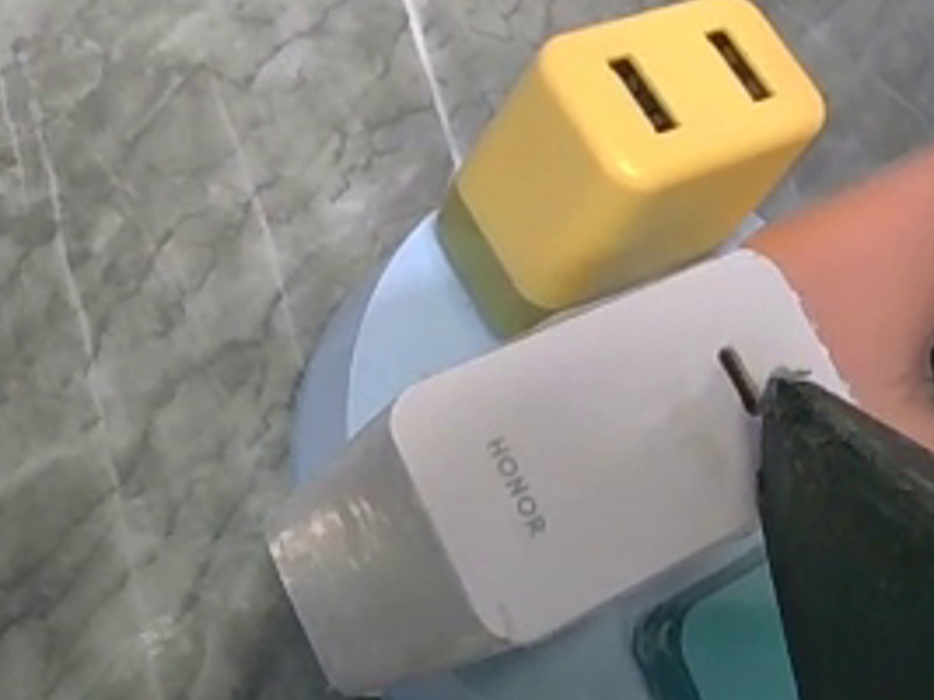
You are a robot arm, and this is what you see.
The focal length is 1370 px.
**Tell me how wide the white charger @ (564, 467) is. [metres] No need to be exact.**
0.03 metres

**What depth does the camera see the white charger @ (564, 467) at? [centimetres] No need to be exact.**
14 centimetres

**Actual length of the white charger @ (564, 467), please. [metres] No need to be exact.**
0.07 metres

